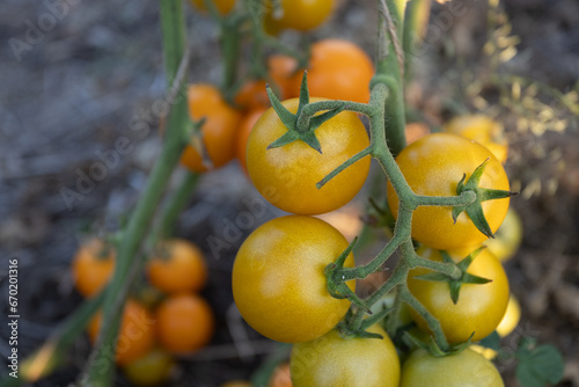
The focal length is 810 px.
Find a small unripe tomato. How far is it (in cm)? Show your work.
Location: (470, 297)
Edges: (408, 287), (507, 302)
Size in the image = sqrt((507 - 408)^2 + (302 - 287)^2) = 100 px
Actual size ≈ 2.6 cm
Depth = focal length * actual size / size in the image = 810 * 2.6 / 100 = 21.1 cm
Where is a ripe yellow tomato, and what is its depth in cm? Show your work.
Location: (290, 278)
Edges: (283, 341), (295, 216)
Size in the image = sqrt((295 - 283)^2 + (341 - 216)^2) = 126 px
Actual size ≈ 3.1 cm
Depth = focal length * actual size / size in the image = 810 * 3.1 / 126 = 19.9 cm
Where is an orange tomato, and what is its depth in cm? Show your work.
Location: (211, 128)
Edges: (210, 85), (213, 168)
Size in the image = sqrt((213 - 210)^2 + (168 - 85)^2) = 83 px
Actual size ≈ 3.1 cm
Depth = focal length * actual size / size in the image = 810 * 3.1 / 83 = 30.3 cm
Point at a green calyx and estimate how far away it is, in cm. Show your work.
Location: (293, 119)
Edges: (268, 85), (320, 152)
Size in the image = sqrt((320 - 268)^2 + (152 - 85)^2) = 85 px
Actual size ≈ 2.0 cm
Depth = focal length * actual size / size in the image = 810 * 2.0 / 85 = 19.1 cm
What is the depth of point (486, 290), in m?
0.212
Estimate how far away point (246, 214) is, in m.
0.442
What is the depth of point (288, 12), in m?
0.290
